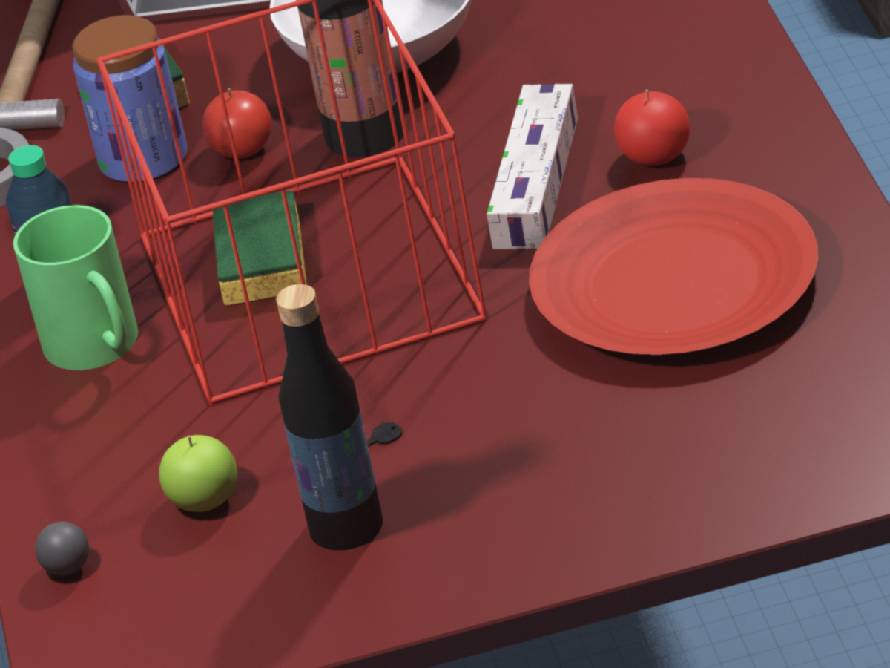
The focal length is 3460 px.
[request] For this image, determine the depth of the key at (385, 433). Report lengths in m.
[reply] approx. 2.84 m
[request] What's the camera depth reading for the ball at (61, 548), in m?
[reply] approx. 2.73 m
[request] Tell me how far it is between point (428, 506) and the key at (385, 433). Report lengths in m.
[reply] approx. 0.10 m
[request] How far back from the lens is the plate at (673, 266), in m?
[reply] approx. 2.96 m
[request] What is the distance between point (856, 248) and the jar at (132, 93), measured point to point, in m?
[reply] approx. 0.67 m
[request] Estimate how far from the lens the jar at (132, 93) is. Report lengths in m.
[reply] approx. 3.12 m
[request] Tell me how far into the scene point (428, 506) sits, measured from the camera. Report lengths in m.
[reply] approx. 2.76 m
